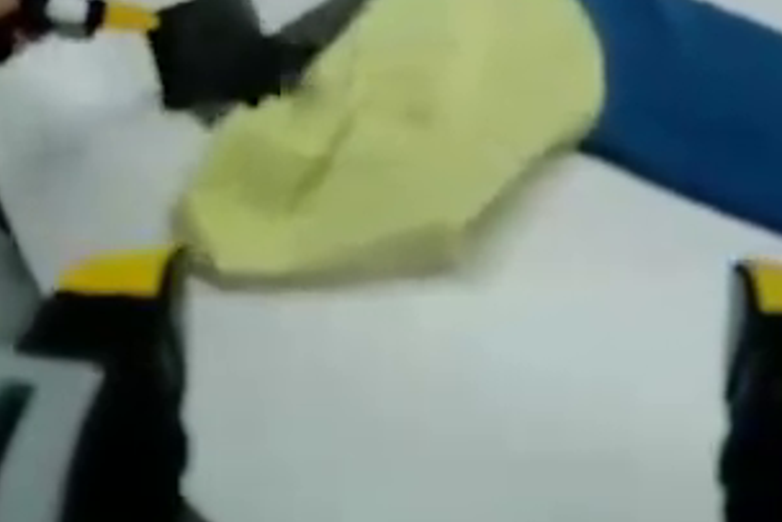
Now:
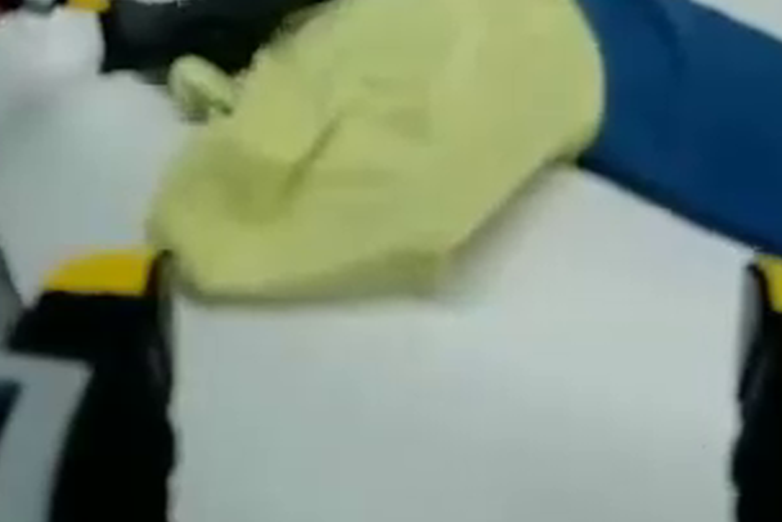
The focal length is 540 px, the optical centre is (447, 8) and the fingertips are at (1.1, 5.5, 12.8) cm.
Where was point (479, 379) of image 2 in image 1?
[490, 355]
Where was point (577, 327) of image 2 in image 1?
[584, 303]
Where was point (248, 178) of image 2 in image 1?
[267, 171]
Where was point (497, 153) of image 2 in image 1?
[505, 141]
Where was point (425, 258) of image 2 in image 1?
[437, 241]
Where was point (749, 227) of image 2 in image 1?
[748, 205]
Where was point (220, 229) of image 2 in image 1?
[238, 218]
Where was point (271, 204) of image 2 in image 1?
[289, 195]
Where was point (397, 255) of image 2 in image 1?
[410, 239]
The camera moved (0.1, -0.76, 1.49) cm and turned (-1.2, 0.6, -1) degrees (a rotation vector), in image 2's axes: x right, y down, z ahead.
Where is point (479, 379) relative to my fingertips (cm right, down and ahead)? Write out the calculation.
In image 1: (490, 355)
Lens distortion: too large to triangulate
Depth by eye: about 16.8 cm
Right of the camera: about 1.2 cm
Down from the camera: about 13.9 cm
From the fingertips = (right, down, depth) - fingertips = (1.2, 13.9, 16.8) - (1.1, 5.5, 12.8) = (0.1, 8.4, 4.0) cm
Would closing now pinch that exact spot? no
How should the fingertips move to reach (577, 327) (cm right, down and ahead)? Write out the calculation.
In image 1: (584, 303)
Lens distortion: too large to triangulate
Depth by eye: about 17.7 cm
Right of the camera: about 5.0 cm
Down from the camera: about 12.3 cm
From the fingertips = (right, down, depth) - fingertips = (5.0, 12.3, 17.7) - (1.1, 5.5, 12.8) = (3.9, 6.8, 4.9) cm
Would closing now pinch that exact spot? no
